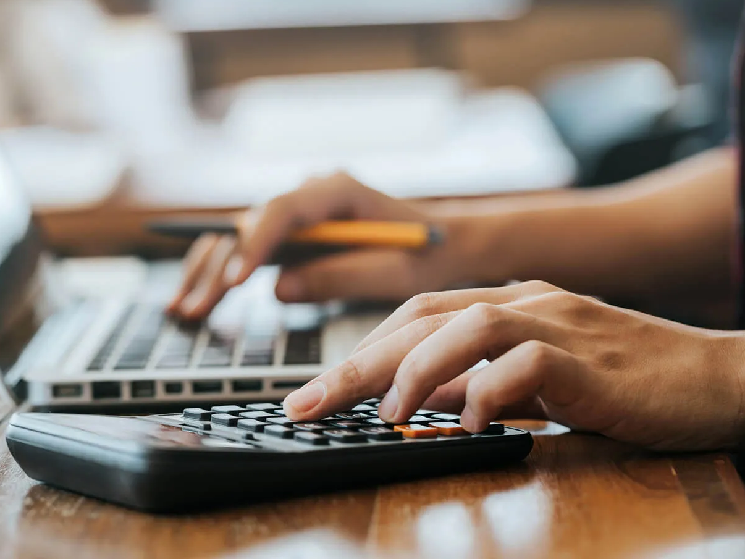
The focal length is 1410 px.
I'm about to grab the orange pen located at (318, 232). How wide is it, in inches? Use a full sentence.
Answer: The physical width of the orange pen located at (318, 232) comes out to 0.4 inches.
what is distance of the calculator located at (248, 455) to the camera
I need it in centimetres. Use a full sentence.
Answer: The range from the camera to the calculator located at (248, 455) is 46.5 centimetres.
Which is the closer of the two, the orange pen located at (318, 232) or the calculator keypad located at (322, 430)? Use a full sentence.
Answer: For the orange pen located at (318, 232) versus the calculator keypad located at (322, 430), closer to the camera is the calculator keypad.
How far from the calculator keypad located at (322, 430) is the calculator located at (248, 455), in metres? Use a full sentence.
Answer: In the real scene, the calculator located at (248, 455) and the calculator keypad located at (322, 430) are separated by 0.035 metres, point to point.
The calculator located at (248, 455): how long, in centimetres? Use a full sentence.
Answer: Based on the photo, the length of the calculator located at (248, 455) is estimated at 17.4 centimetres.
